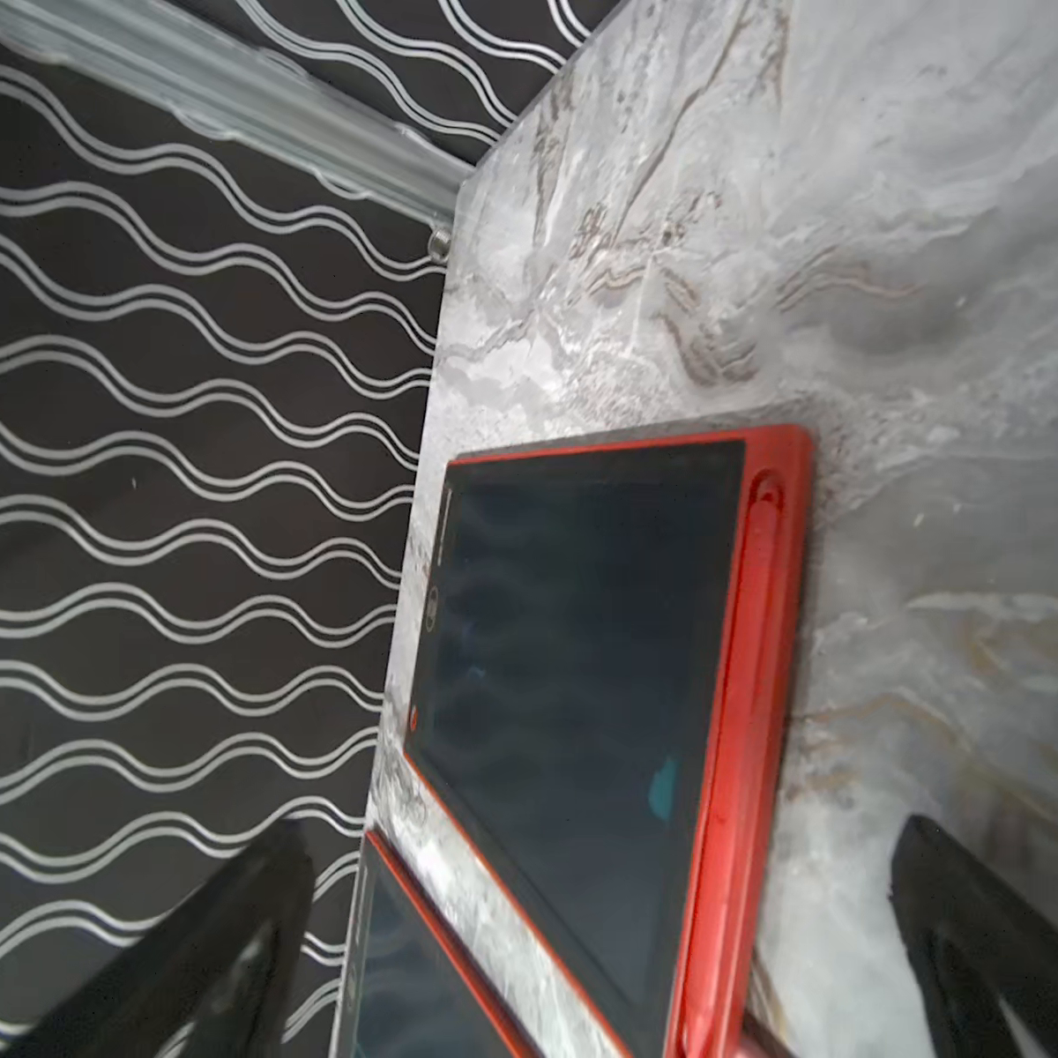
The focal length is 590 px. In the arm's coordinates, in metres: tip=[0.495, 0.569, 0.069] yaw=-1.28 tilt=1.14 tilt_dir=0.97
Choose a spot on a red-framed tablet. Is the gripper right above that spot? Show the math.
Red-framed tablet: at (616, 560)
Where the gripper would land: (797, 834)
Offset right in the picture: about -0.053 m
Offset up in the picture: about 0.065 m
Picture right, in the arm's axes = (cos(yaw), sin(yaw)) = (cos(-1.28), sin(-1.28)) = (0.287, -0.958)
Picture up, in the arm's axes = (-sin(yaw), cos(yaw)) = (0.958, 0.287)
Move = offset right * picture right + offset up * picture up = -0.053 * (0.287, -0.958) + 0.065 * (0.958, 0.287) = (0.047, 0.069) m
Goal = tip + move = (0.495, 0.569) + (0.047, 0.069) = (0.542, 0.638) m
Length of the move = sqrt(0.047^2 + 0.069^2) = 0.083 m
Lined up (within 0.02 m)? 0.083 >= 0.02, so no
